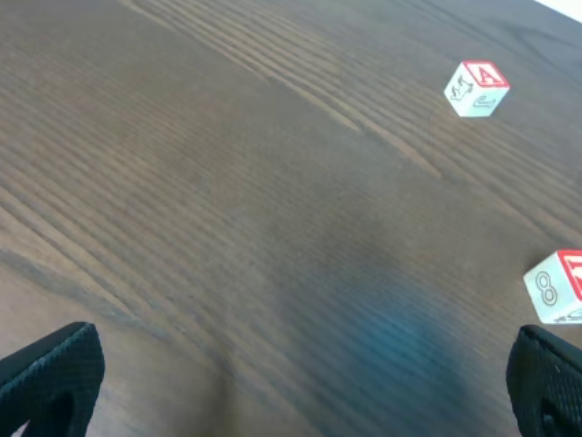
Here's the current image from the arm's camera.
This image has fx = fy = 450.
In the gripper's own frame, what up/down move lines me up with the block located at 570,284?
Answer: down by 7.3 centimetres
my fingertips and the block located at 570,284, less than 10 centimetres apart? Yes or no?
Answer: no
